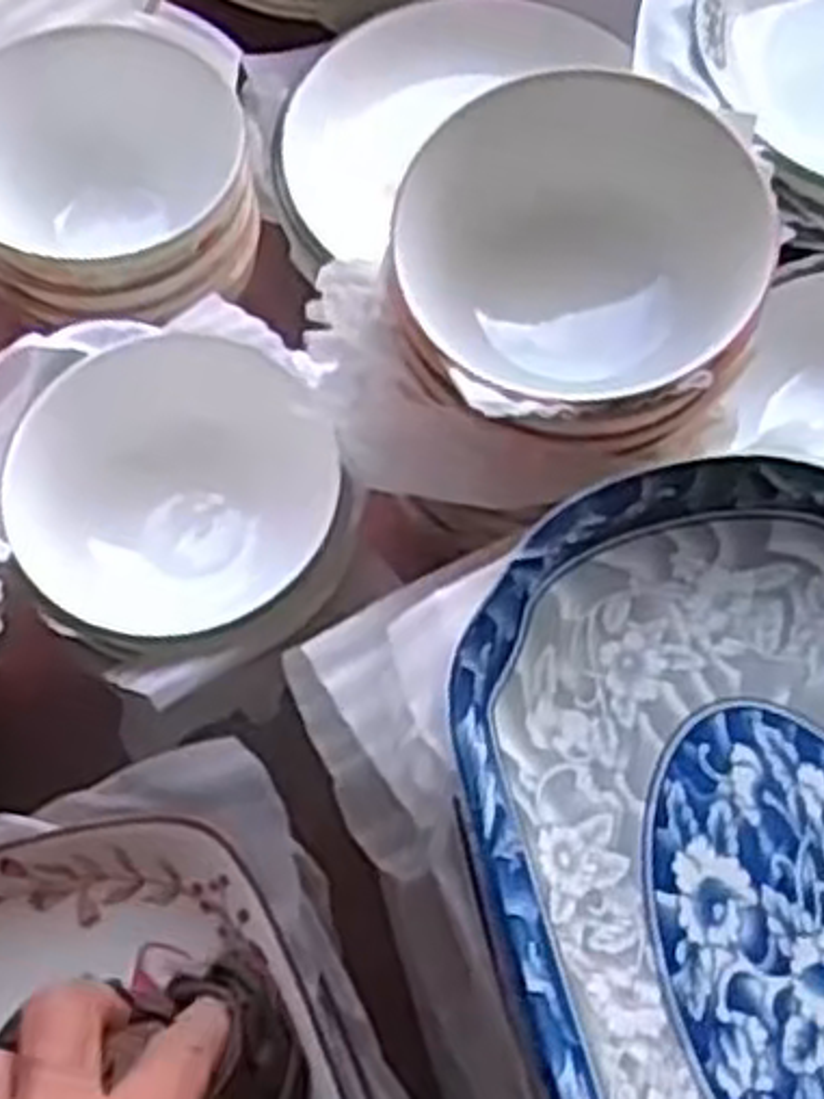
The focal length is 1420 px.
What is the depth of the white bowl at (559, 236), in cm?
49.7
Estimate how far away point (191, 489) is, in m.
0.519
